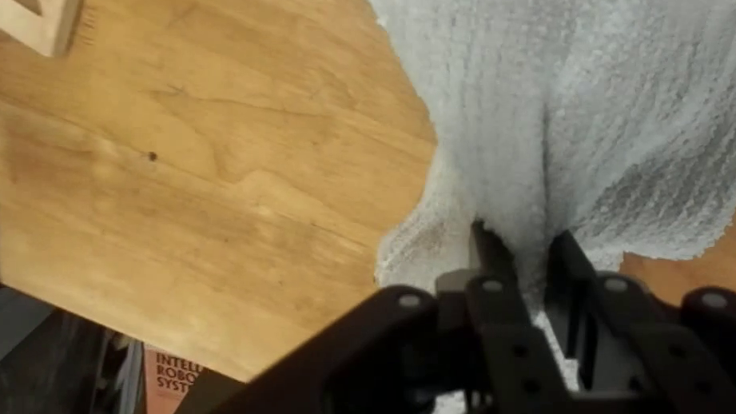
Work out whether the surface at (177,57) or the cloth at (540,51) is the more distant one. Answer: the surface at (177,57)
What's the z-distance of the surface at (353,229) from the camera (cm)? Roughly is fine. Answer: approximately 34 cm
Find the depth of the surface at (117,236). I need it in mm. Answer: approximately 384 mm
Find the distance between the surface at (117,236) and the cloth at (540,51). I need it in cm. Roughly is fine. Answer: approximately 32 cm
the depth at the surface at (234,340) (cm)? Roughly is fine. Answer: approximately 41 cm
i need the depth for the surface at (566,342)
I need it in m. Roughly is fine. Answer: approximately 0.14 m
